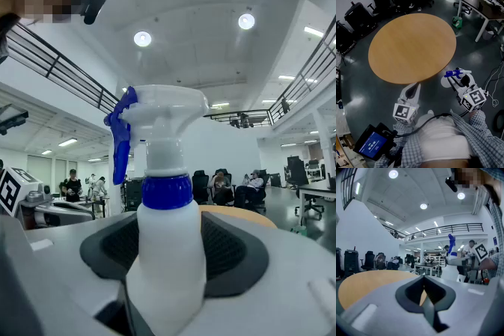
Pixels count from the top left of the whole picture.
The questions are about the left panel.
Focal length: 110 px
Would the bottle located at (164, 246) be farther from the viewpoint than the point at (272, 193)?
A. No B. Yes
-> A
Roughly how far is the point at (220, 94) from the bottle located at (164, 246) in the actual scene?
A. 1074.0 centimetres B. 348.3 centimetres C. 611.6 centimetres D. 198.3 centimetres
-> C
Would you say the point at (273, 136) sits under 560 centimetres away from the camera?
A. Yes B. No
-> A
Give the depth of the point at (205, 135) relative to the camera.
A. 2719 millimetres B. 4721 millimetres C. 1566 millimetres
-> A
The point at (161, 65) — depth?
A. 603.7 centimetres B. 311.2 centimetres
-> B
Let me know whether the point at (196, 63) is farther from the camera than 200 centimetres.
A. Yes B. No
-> A
